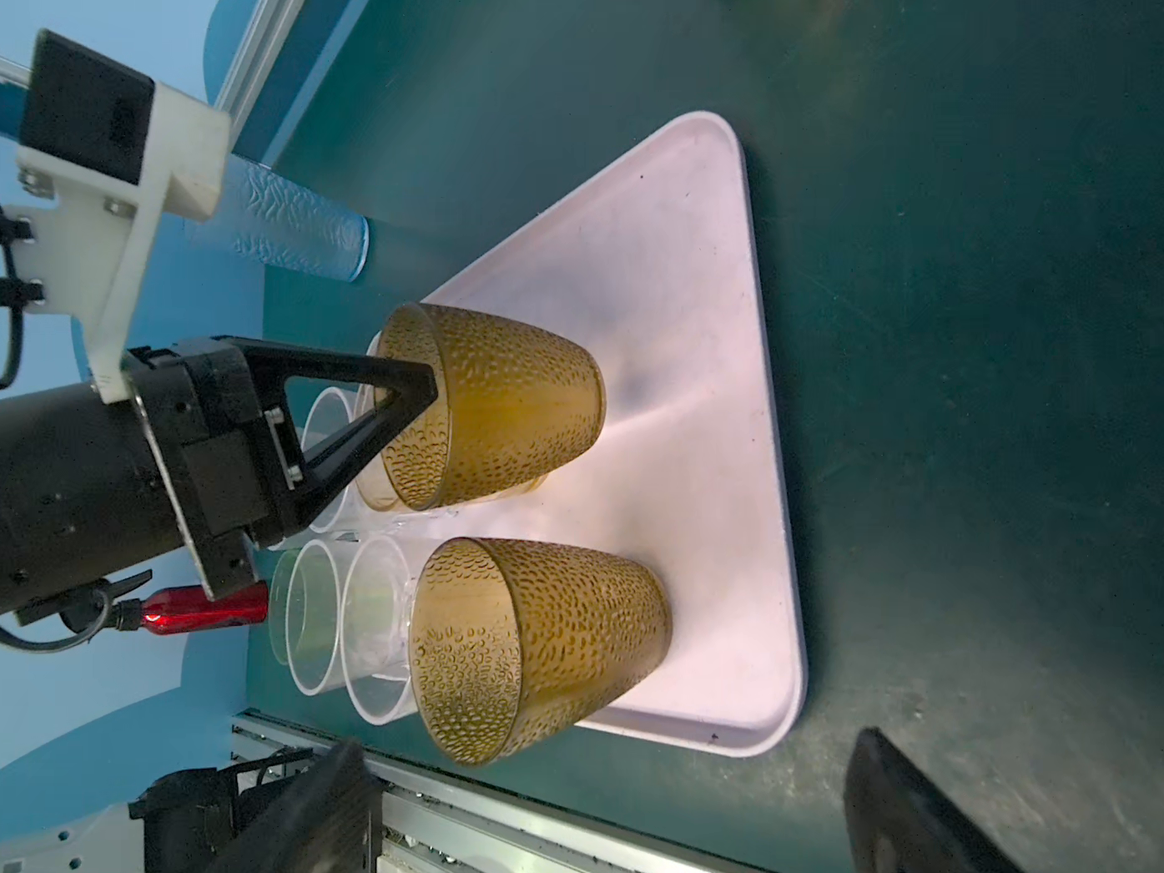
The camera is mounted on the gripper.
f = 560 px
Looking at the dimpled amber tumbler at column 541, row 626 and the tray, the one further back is the tray.
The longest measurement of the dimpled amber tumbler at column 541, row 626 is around 108 mm.
